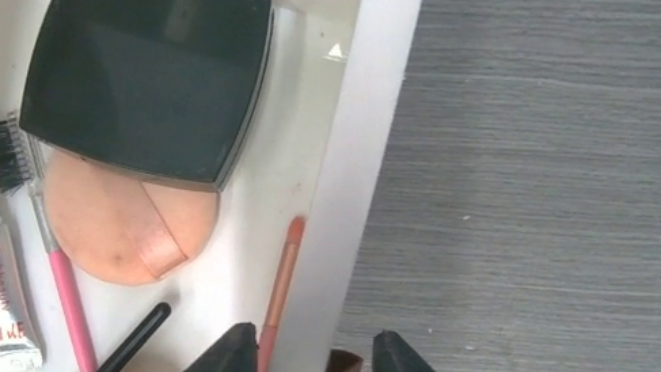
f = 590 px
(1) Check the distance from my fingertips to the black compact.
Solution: 4.0 in
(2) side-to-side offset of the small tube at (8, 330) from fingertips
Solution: 4.2 in left
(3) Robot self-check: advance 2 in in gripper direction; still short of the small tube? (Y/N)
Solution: N
